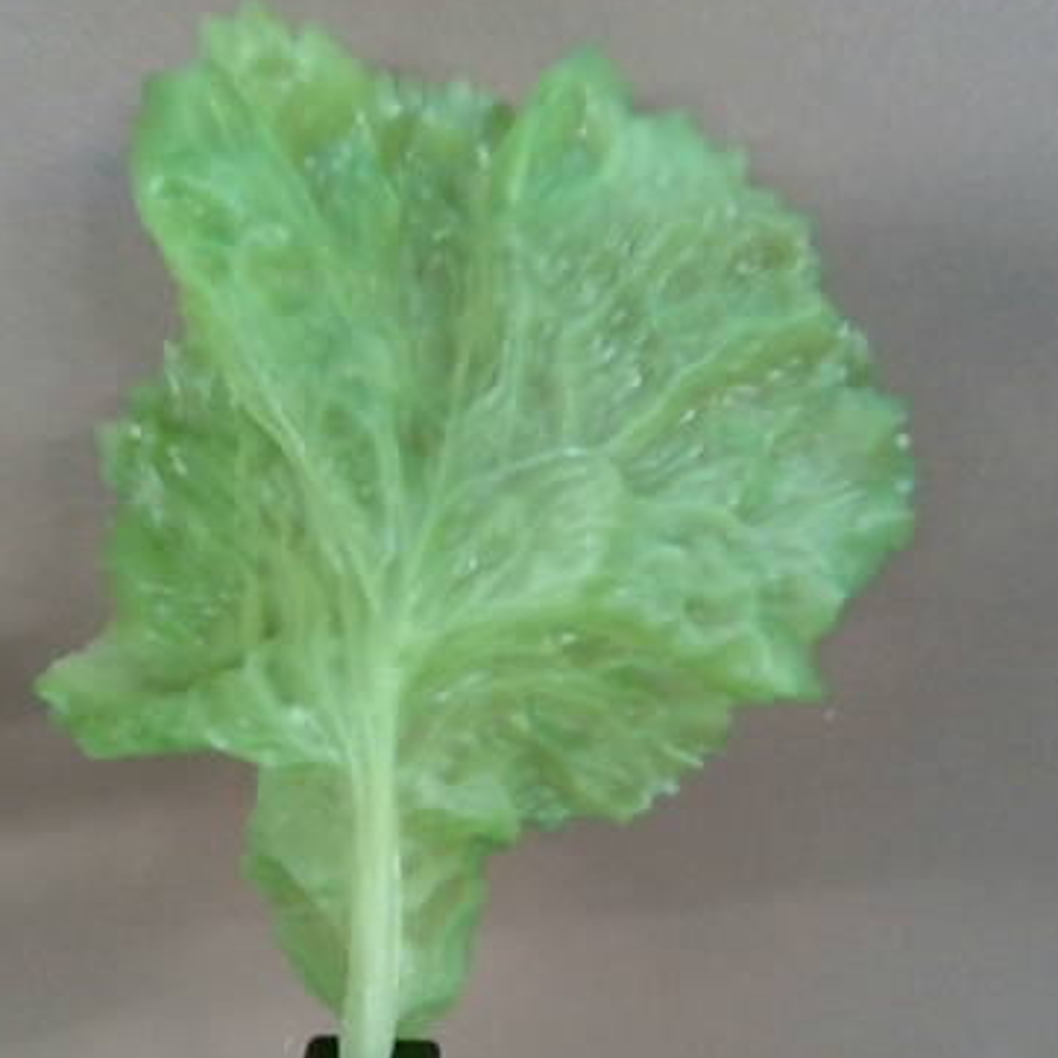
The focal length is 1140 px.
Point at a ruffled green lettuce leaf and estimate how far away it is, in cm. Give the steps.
Pixel: (476, 575)
Edge pixels: (87, 754), (732, 152)
Span in the image = √((732 − 87)² + (754 − 152)²) = 882 px
Real span ≈ 14.0 cm
Depth = focal length × real span / span in the image = 1140 × 14.0 / 882 = 18.1 cm
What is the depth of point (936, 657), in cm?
21.2
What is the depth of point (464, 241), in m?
0.161
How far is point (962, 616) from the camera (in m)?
0.209
